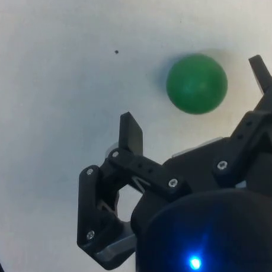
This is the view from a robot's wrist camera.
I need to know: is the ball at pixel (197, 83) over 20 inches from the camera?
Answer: No.
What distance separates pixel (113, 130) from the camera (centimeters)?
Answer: I'd estimate 32.6 centimeters.
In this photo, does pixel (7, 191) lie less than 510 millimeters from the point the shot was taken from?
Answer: Yes.
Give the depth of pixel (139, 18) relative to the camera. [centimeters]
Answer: Looks like 25.9 centimeters.
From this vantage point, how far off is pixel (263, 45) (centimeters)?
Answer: 26.3 centimeters or so.
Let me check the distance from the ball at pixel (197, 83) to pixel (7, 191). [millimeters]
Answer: Approximately 251 millimeters.
